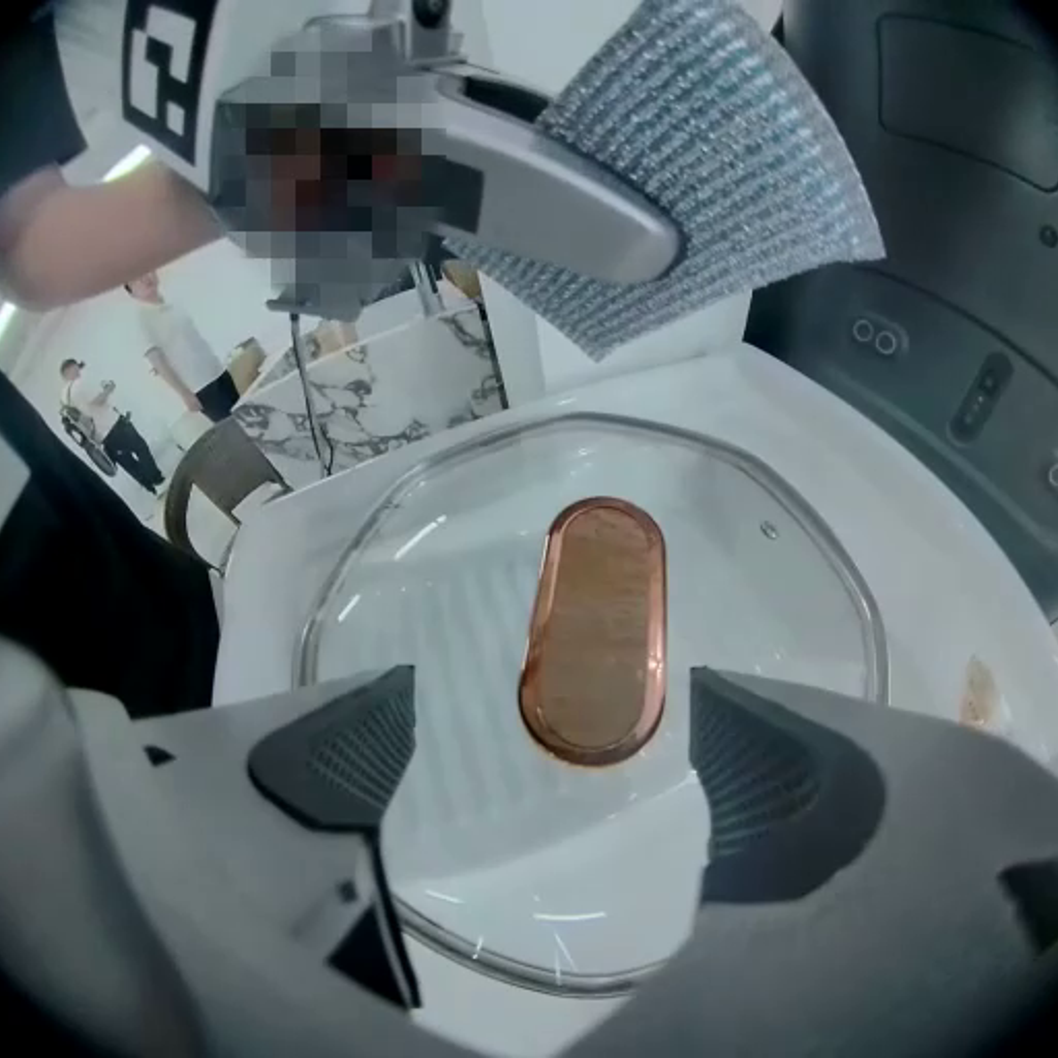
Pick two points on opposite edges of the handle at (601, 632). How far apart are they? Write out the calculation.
Actual size ≈ 3.6 cm
Edge pixels: (530, 632), (666, 632)
Size in pixels = 666 - 530 = 136 px
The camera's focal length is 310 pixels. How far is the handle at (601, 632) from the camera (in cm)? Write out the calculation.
Distance from the camera = focal length · actual size / size in pixels = 310 · 3.6 / 136 = 8.2 cm
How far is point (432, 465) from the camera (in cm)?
20.8
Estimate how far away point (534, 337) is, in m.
0.23
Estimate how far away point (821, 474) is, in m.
0.17
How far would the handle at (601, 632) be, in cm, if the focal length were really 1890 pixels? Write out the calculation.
Distance from the camera = focal length · actual size / size in pixels = 1890 · 3.6 / 136 = 50.0 cm
